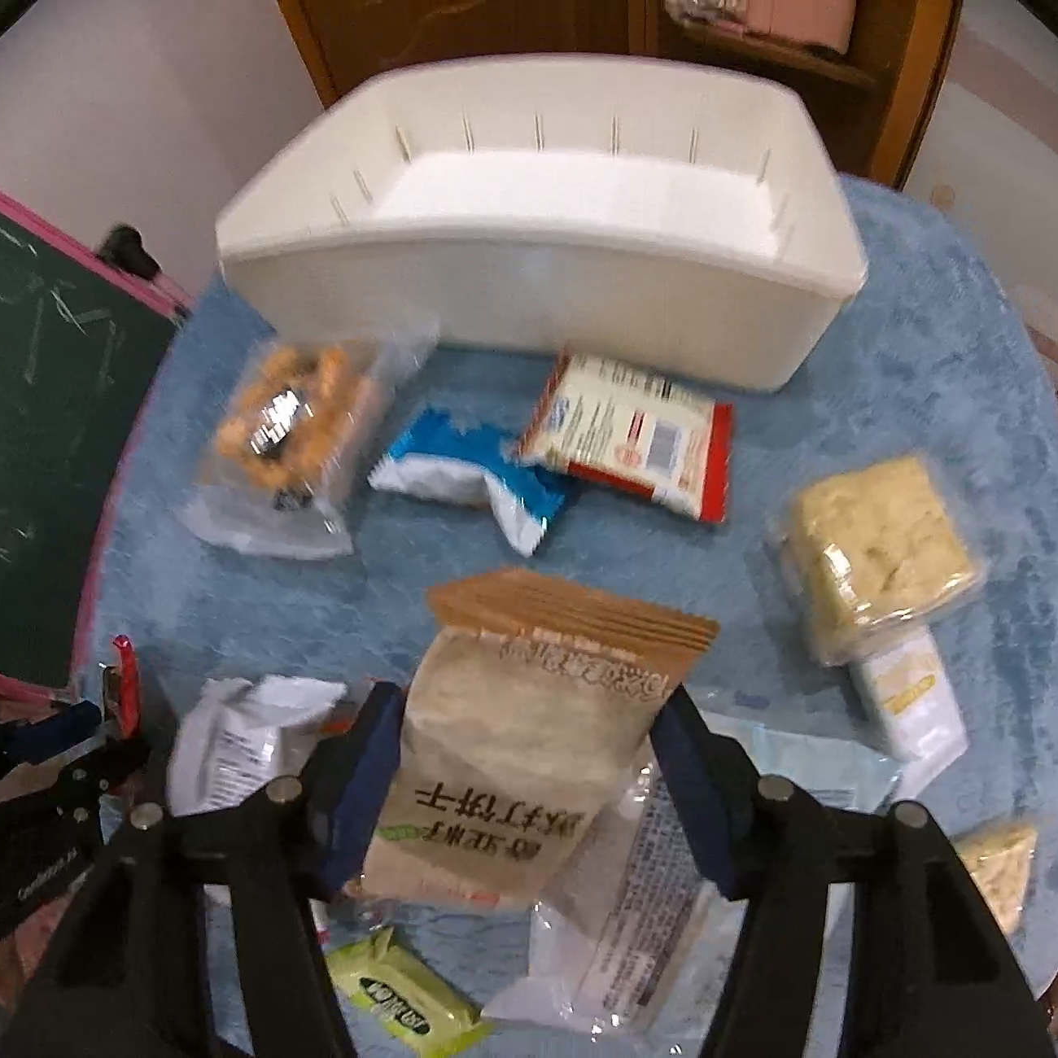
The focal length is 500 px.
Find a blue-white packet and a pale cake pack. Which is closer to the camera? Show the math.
Blue-white packet: at (469, 464), depth ~ 19.2 cm
Pale cake pack: at (876, 537), depth ~ 14.4 cm
Comparison: 14.4 < 19.2
Closer: pale cake pack
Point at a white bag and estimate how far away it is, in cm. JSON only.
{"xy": [242, 749], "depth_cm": 15.1}
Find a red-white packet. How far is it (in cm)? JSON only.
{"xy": [632, 431], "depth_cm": 19.2}
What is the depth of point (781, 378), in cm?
19.7
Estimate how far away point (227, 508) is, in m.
0.201
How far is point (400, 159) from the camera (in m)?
0.307
